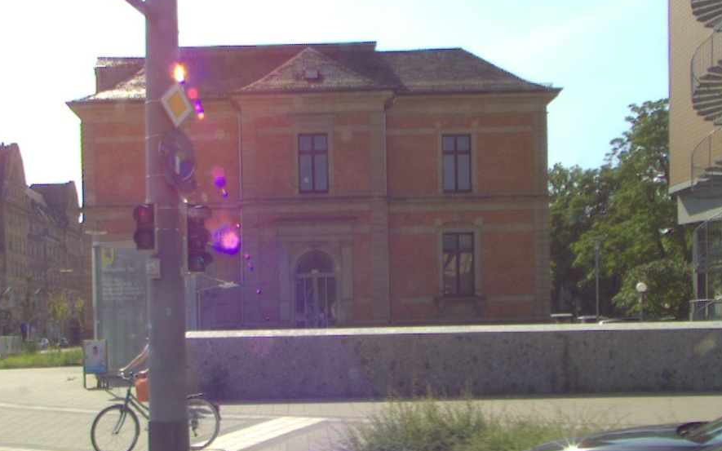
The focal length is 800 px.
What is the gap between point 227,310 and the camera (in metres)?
33.9

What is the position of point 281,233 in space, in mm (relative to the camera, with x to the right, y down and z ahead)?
(-3338, 329, 33584)

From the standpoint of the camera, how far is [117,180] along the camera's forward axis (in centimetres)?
3414

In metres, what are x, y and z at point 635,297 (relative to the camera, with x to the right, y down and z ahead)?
(14.05, 3.69, 43.16)

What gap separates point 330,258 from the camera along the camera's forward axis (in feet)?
112

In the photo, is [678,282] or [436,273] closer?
[436,273]

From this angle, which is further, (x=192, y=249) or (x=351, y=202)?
(x=351, y=202)

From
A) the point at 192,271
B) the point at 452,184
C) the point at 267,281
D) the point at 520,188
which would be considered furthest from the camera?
the point at 452,184

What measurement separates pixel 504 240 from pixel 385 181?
5.66m

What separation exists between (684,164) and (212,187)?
22.7 m

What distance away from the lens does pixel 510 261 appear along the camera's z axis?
35146 millimetres

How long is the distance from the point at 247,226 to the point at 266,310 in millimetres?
3465

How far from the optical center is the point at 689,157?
40569 mm

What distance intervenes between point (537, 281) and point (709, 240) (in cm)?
942

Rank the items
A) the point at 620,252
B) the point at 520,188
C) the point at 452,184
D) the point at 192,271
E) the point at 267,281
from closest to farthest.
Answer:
the point at 192,271 → the point at 267,281 → the point at 520,188 → the point at 452,184 → the point at 620,252

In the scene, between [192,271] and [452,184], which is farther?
[452,184]

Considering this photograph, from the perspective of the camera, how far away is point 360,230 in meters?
34.0

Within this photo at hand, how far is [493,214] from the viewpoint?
35341 millimetres

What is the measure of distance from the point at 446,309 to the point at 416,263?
230cm

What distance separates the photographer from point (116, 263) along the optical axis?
81.9 ft

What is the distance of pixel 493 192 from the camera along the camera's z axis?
35.4m

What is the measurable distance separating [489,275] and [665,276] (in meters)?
12.0

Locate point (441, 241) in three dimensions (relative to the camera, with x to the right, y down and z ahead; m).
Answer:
(3.39, 0.73, 35.03)
